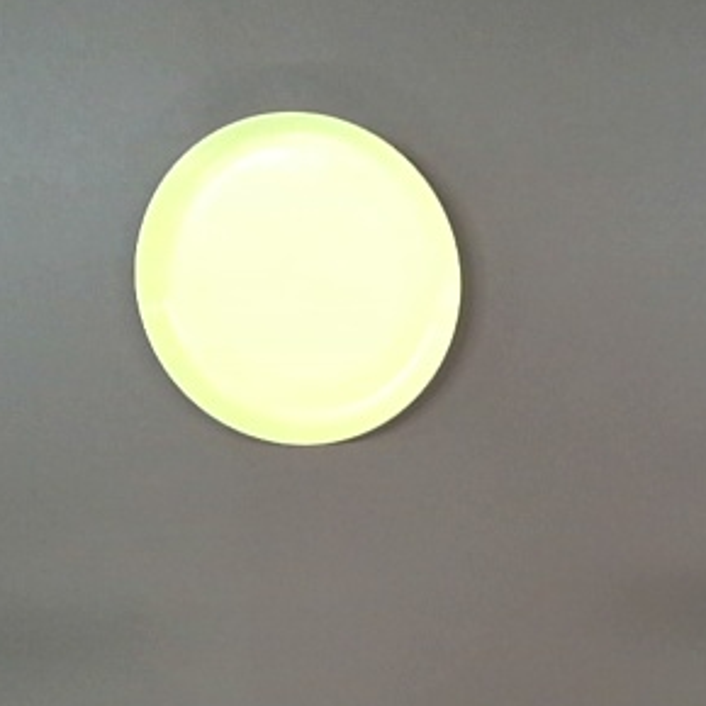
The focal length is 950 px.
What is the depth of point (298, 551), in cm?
59.1
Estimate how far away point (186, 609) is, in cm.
60.1
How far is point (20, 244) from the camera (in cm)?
54.5
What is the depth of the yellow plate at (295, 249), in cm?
52.8
